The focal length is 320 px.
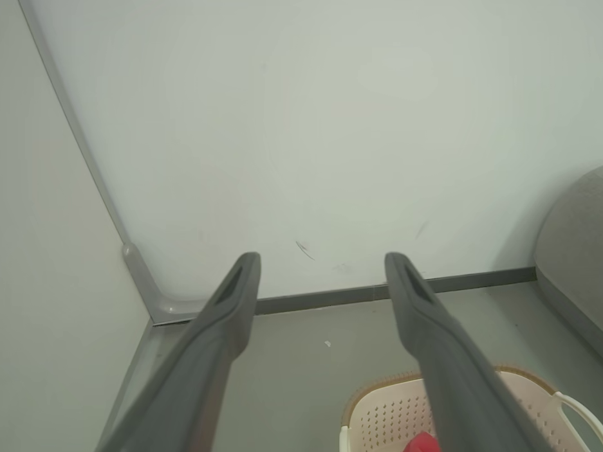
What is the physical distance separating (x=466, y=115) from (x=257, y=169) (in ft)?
1.298

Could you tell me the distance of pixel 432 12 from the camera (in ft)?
1.547

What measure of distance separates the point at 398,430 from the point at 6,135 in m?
0.674

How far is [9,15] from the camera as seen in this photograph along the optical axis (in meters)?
0.431

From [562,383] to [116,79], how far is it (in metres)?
0.943

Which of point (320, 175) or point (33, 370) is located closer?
point (33, 370)

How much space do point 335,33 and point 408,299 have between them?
0.524 meters

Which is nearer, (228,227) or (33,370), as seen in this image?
(33,370)

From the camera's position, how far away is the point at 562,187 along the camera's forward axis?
59.6 cm

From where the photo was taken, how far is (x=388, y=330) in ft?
2.165

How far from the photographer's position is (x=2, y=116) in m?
0.409

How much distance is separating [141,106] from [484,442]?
0.635 metres

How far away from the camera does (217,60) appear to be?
1.696 feet

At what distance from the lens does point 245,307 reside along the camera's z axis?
0.288 ft

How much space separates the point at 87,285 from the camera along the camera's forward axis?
53.0 centimetres

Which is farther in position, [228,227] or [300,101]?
[228,227]

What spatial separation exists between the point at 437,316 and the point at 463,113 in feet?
1.893

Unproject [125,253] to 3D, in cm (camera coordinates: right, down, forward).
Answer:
(-34.5, 5.4, 63.4)

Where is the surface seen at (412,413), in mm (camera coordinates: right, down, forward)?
(164, 279, 431)

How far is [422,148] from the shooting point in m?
0.571

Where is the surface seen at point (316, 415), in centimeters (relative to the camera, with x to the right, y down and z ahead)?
(2.7, 33.2, 52.4)
